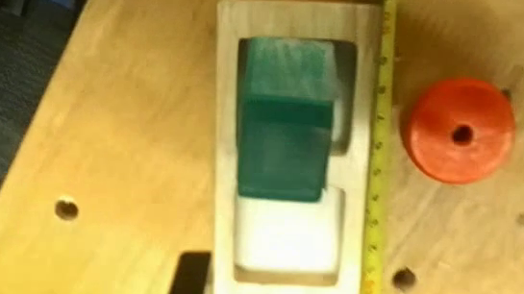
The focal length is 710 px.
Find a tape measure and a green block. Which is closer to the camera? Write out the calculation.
Tape measure: pixel (382, 110), depth ~ 24.5 cm
Green block: pixel (288, 83), depth ~ 21.3 cm
Compare the depths: 21.3 < 24.5
Closer: green block
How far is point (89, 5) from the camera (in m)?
0.25
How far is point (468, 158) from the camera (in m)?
0.25
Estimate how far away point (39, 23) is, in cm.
113.2
